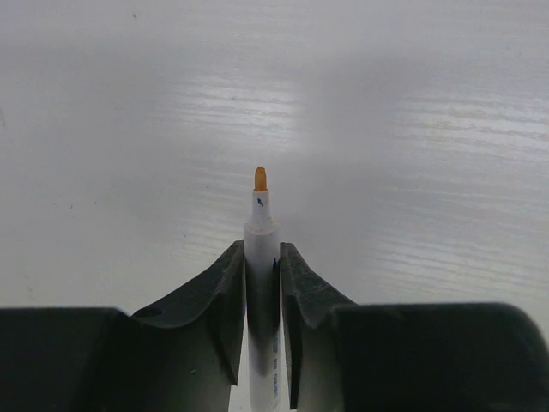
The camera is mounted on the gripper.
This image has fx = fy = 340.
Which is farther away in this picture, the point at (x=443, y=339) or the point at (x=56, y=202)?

point at (x=56, y=202)

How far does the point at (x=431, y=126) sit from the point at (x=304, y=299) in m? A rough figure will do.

0.11

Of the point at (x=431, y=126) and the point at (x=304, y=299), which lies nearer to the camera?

point at (x=304, y=299)

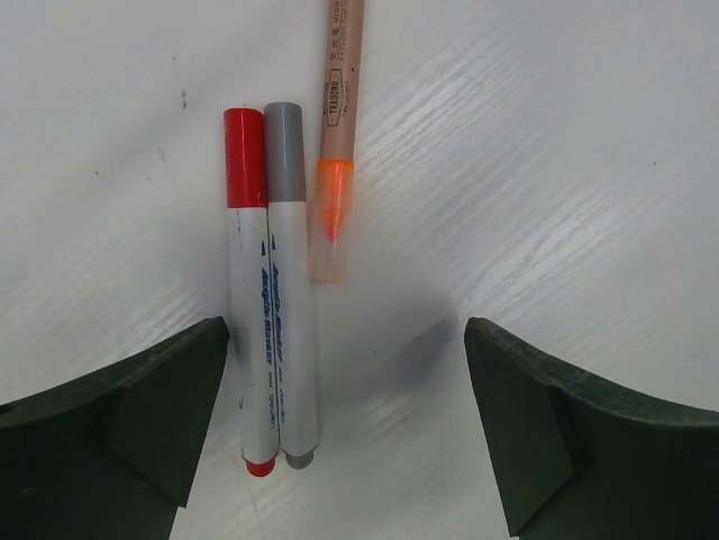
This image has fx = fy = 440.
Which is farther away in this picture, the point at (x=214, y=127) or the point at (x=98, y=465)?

point at (x=214, y=127)

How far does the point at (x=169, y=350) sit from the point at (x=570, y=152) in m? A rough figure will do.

0.14

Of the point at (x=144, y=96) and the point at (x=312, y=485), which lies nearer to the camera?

point at (x=144, y=96)

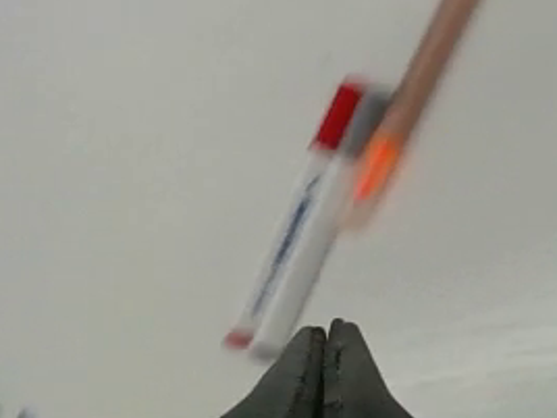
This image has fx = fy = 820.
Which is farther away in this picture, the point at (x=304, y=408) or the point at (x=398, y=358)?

point at (x=398, y=358)

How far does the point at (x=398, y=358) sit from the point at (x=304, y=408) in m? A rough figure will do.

0.21

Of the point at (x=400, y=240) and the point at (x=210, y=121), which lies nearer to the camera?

point at (x=400, y=240)

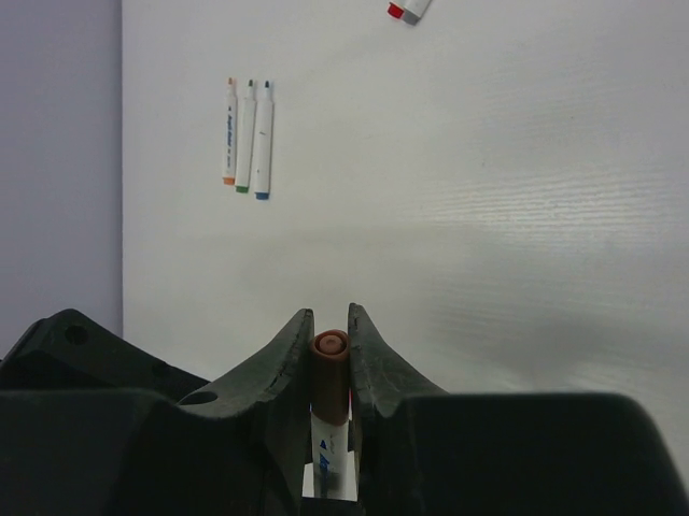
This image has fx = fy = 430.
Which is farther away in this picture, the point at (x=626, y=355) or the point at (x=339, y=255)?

point at (x=339, y=255)

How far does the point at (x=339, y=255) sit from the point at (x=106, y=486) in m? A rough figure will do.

0.31

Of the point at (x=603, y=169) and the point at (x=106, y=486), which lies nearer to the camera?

point at (x=106, y=486)

